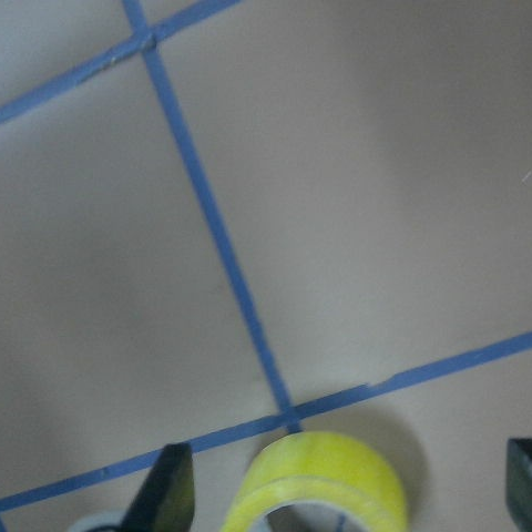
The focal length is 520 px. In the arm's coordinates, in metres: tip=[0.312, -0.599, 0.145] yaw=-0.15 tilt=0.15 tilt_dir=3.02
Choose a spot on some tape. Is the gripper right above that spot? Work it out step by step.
Tape: at (329, 470)
Going straight down, the gripper lands at: (367, 331)
Offset right in the picture: about -0.021 m
Offset up in the picture: about -0.071 m
Picture right, in the arm's axes = (cos(yaw), sin(yaw)) = (cos(-0.15), sin(-0.15)) = (0.989, -0.149)
Picture up, in the arm's axes = (-sin(yaw), cos(yaw)) = (0.149, 0.989)
Move = offset right * picture right + offset up * picture up = -0.021 * (0.989, -0.149) + (-0.071) * (0.149, 0.989) = (-0.031, -0.067) m
Goal = tip + move = (0.312, -0.599) + (-0.031, -0.067) = (0.281, -0.666) m
Distance to move = sqrt((-0.031)^2 + (-0.067)^2) = 0.074 m
Lined up (within 0.02 m)? 0.074 >= 0.02, so no
